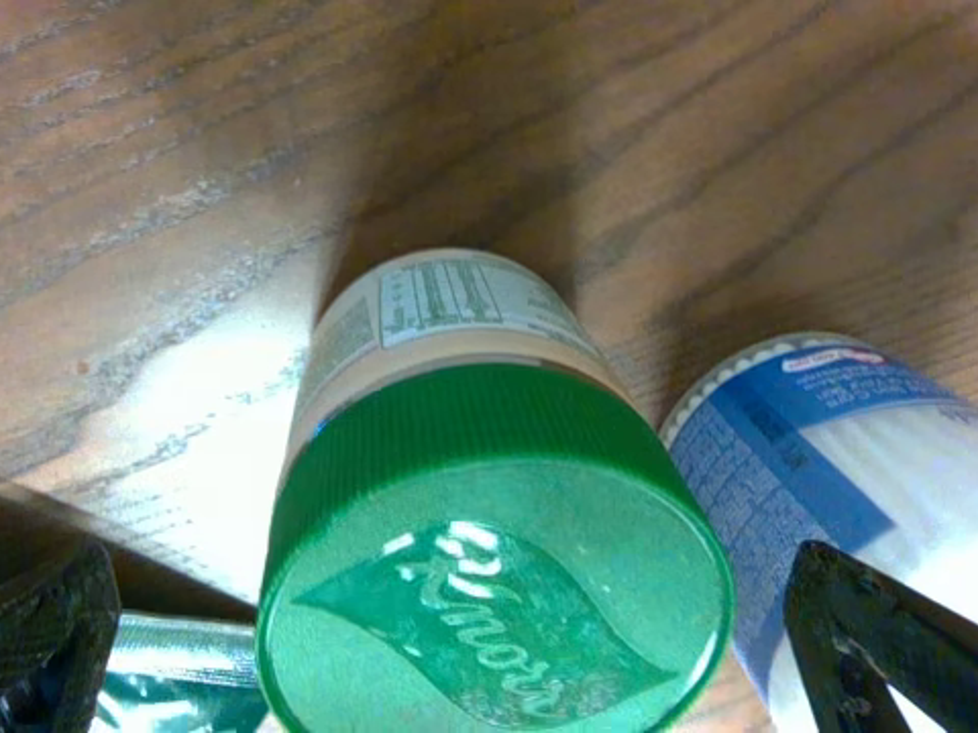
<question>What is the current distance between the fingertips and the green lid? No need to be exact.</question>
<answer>1 centimetre</answer>
